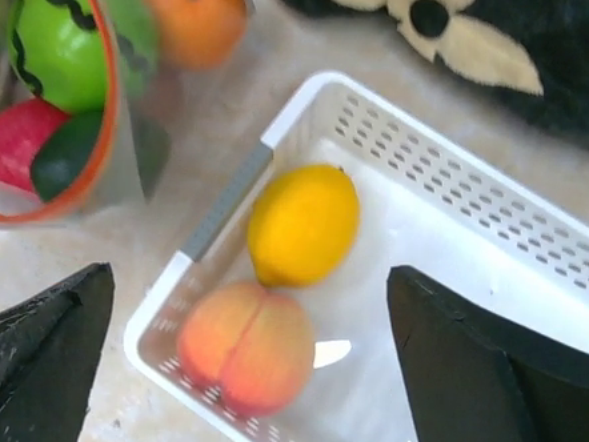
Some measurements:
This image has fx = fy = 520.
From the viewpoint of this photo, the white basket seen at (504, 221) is 348 mm away.
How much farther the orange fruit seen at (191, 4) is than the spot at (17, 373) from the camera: 221 mm.
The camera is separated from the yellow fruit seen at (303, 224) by 318 mm.
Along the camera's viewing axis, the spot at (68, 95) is 273 mm out.
